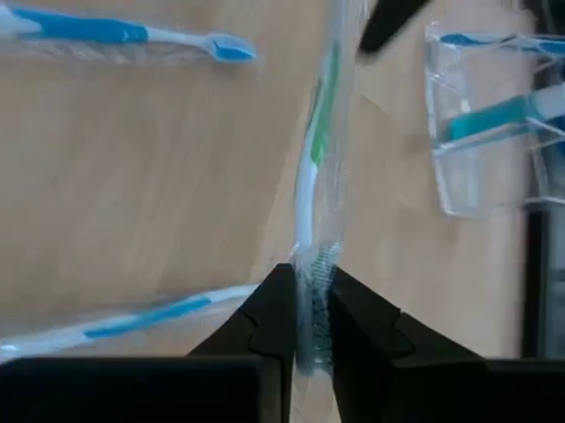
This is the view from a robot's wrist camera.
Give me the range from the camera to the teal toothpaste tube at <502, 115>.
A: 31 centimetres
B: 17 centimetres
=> A
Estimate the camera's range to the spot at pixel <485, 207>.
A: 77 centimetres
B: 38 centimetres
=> B
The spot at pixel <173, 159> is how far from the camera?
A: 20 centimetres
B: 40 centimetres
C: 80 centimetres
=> A
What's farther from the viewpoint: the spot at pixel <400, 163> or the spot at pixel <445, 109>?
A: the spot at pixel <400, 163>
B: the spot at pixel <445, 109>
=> B
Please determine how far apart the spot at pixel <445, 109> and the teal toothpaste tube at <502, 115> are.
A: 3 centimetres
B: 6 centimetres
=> B
